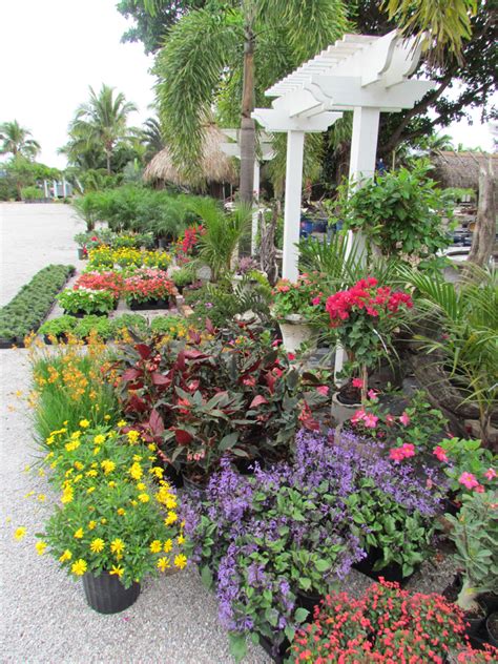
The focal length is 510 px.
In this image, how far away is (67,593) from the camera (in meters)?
2.40

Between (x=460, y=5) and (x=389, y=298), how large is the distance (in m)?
1.70

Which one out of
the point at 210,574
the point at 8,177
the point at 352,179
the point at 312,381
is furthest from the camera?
the point at 8,177

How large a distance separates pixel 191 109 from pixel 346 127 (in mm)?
2194

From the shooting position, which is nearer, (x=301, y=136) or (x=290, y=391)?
(x=290, y=391)

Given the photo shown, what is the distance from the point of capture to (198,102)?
22.5 feet

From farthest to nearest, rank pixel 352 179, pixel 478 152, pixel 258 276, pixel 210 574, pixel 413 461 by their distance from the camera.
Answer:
1. pixel 478 152
2. pixel 258 276
3. pixel 352 179
4. pixel 413 461
5. pixel 210 574

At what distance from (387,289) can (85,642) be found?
92.5 inches

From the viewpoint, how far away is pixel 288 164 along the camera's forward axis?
6.54 metres

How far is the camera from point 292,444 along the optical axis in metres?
2.78

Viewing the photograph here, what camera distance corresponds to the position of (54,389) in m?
3.55

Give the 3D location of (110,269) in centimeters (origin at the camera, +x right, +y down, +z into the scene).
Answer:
(-247, -112, 908)

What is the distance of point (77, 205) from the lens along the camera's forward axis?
1502 centimetres

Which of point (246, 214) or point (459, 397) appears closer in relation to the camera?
point (459, 397)

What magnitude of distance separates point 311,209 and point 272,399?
14.1 m

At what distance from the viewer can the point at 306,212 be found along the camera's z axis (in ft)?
41.2

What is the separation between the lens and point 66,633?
85.7 inches

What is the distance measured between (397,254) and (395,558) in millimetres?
2336

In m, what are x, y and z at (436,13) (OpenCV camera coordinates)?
(1.08, -1.83, 2.92)

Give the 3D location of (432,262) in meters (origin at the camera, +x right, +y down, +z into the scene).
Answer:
(1.32, -0.50, 3.67)

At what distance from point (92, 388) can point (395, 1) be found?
3052 millimetres

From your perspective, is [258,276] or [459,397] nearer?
[459,397]

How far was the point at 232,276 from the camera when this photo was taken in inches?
255
